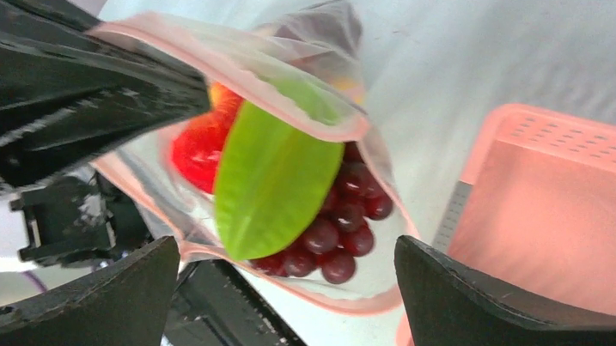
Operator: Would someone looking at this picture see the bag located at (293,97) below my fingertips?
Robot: No
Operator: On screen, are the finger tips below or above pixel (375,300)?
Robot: Above
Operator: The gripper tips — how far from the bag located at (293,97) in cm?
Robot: Roughly 6.1cm
